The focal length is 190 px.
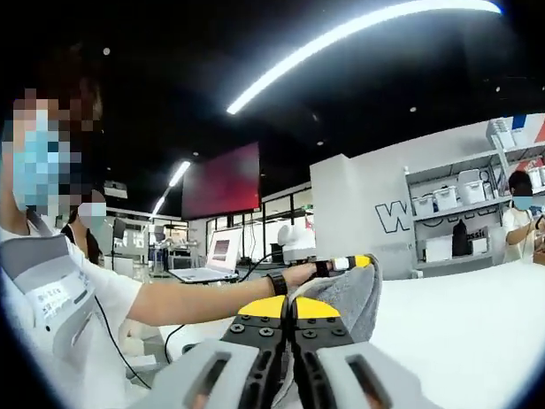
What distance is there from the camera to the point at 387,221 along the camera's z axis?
2.416 metres

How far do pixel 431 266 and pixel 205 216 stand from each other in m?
2.226

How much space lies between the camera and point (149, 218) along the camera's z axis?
6.209m

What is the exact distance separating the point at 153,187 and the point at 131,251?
2853mm

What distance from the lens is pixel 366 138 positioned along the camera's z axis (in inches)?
104.15

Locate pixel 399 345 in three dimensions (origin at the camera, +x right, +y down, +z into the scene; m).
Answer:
(0.272, 0.307, 0.246)

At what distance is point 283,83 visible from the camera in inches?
72.78

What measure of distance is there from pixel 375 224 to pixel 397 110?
5.785ft

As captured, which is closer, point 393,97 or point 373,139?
point 393,97

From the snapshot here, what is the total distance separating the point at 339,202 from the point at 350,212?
0.270 metres

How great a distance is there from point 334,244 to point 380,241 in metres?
0.747

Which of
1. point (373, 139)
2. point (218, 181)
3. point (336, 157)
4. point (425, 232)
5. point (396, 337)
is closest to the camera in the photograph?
point (396, 337)

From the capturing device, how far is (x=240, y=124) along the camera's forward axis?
2.549 metres

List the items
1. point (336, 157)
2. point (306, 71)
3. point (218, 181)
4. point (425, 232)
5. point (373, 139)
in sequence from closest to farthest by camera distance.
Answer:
1. point (218, 181)
2. point (306, 71)
3. point (425, 232)
4. point (373, 139)
5. point (336, 157)

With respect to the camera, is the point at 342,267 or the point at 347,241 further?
the point at 347,241

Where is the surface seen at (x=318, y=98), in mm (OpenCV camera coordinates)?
(567, -1352, 2048)

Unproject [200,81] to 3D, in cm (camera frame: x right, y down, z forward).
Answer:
(-85.7, -143.6, 170.5)

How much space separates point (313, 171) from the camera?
3352mm

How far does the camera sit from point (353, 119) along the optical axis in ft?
7.581

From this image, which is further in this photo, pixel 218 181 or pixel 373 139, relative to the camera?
pixel 373 139

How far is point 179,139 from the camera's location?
8.957 ft

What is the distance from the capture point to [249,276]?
2.464 metres

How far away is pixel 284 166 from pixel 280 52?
2.406 meters
